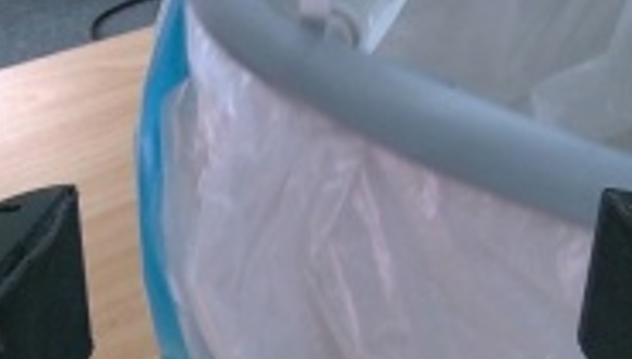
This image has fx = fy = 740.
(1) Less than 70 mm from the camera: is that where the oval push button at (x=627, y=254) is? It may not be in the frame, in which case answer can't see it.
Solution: can't see it
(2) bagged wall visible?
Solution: Yes.
